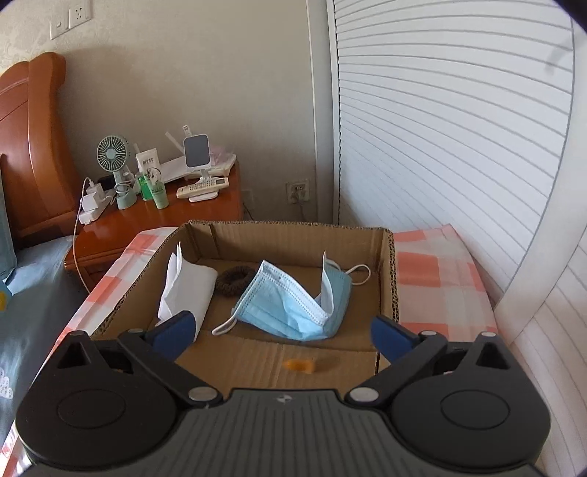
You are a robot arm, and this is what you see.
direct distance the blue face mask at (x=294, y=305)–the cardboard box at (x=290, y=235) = 97 mm
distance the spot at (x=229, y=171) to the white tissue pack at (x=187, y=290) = 565 mm
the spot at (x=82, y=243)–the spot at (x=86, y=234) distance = 45 mm
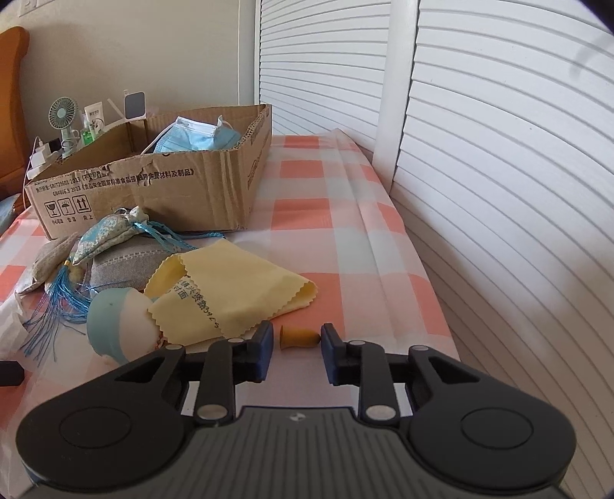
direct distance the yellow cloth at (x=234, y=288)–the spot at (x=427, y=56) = 335 mm
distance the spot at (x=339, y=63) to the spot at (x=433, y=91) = 284 mm
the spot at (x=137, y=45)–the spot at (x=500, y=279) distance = 1168 mm
